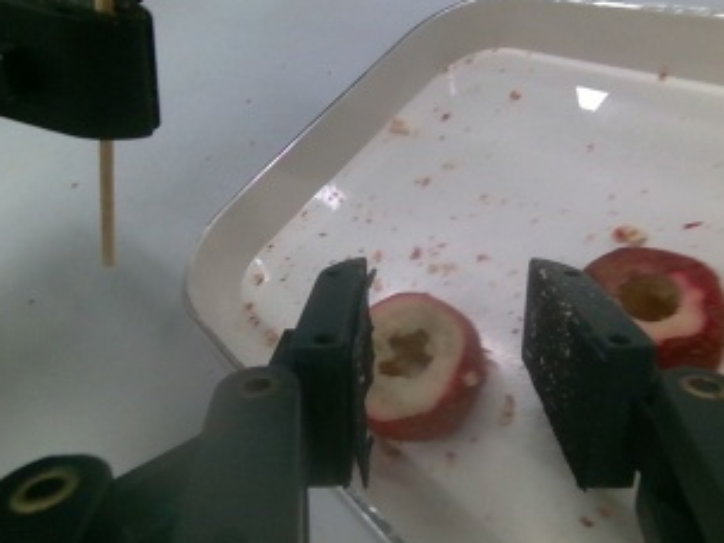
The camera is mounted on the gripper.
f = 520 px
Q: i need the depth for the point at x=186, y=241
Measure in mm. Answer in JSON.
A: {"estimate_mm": 202}
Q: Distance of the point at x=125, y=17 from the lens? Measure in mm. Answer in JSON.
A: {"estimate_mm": 91}
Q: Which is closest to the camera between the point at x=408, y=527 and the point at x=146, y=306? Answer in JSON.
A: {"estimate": "point at x=408, y=527"}
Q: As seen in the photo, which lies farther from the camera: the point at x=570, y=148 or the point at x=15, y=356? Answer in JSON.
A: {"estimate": "point at x=15, y=356"}
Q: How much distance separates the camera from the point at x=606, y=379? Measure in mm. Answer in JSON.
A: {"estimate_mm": 66}
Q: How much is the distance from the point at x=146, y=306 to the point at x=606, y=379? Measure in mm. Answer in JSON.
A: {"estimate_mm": 165}
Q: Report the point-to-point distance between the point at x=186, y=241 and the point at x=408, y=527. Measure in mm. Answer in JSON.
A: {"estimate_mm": 140}
